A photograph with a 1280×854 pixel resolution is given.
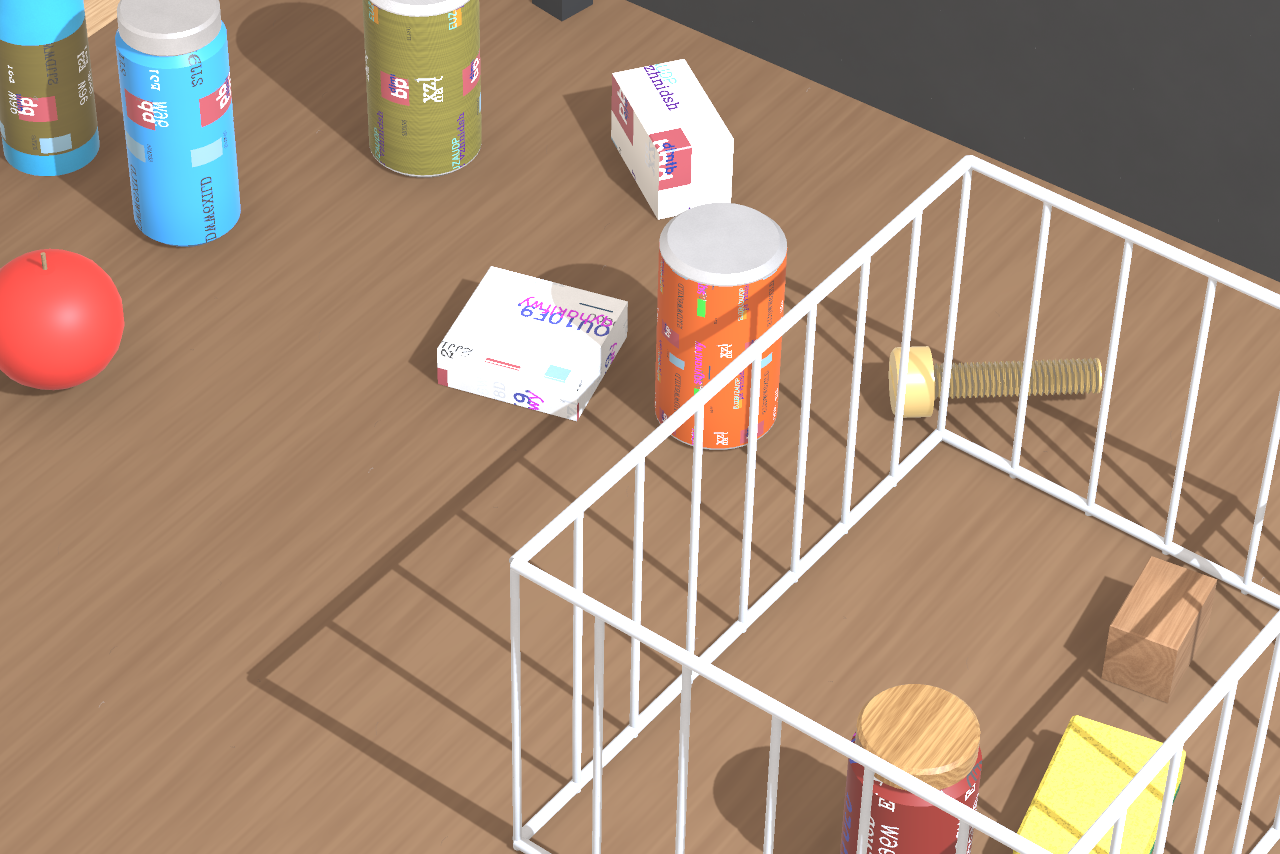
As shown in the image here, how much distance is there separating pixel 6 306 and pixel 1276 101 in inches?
33.71

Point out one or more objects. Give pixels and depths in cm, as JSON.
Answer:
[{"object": "bolt", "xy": [986, 379], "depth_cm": 180.6}]

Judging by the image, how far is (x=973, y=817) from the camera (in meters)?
1.358

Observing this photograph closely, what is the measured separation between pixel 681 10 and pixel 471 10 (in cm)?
57.4

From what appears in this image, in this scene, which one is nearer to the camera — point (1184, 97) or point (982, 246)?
point (982, 246)

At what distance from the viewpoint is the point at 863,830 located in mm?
1409

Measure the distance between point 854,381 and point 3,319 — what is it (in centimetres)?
45.4

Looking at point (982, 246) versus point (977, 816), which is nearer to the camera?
point (977, 816)

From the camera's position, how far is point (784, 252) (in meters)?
1.733

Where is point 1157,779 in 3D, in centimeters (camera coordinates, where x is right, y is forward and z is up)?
(24.4, 159.3, -16.6)

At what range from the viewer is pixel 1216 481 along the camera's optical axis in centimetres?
178.6

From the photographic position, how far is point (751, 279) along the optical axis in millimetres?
1717

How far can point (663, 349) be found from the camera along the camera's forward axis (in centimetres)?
176.8

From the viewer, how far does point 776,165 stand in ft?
6.495

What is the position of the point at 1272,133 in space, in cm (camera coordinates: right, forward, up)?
(41.1, 219.3, 19.1)

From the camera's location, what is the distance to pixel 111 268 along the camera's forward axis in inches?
74.78

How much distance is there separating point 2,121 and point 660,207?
383 millimetres

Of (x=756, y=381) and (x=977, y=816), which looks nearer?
(x=977, y=816)
